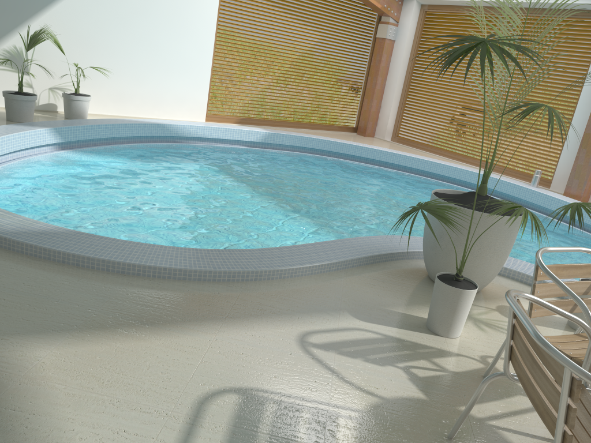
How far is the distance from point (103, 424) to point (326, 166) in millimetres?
7346

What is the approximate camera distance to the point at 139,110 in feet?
29.0

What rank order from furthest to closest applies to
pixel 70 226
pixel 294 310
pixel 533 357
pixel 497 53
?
pixel 70 226
pixel 294 310
pixel 497 53
pixel 533 357

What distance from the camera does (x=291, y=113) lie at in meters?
17.0

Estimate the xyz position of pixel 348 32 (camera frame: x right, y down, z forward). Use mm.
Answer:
(1208, -4292, 11586)

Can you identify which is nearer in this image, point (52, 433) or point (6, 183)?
point (52, 433)

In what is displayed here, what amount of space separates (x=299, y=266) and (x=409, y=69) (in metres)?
9.13

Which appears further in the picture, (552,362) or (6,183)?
(6,183)

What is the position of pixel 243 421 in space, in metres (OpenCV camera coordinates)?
(-0.21, 0.80, 2.05)

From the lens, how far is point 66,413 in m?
1.92

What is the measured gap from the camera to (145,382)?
217 cm

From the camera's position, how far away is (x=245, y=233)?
4.95 meters

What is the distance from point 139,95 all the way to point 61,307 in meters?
6.81

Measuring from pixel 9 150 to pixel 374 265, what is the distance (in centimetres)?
441

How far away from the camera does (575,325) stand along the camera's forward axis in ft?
11.3

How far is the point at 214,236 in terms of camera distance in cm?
473

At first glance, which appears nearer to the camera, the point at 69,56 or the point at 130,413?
the point at 130,413

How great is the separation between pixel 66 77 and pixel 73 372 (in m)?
7.00

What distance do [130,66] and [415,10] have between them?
20.5 feet

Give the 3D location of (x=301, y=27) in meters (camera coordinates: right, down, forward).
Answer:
(0.13, -4.09, 10.77)

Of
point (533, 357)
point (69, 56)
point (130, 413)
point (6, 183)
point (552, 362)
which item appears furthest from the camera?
point (69, 56)

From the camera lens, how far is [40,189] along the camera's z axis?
516cm

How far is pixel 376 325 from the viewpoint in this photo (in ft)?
9.92
